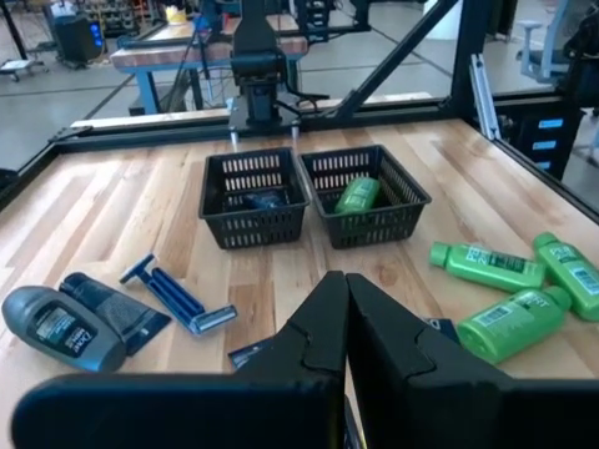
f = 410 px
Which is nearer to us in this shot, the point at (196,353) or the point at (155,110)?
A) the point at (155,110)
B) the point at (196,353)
B

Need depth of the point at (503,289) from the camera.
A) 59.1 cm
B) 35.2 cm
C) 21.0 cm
B

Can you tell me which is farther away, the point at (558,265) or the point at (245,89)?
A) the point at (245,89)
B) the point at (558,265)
A

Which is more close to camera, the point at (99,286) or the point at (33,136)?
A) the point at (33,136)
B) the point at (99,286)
B

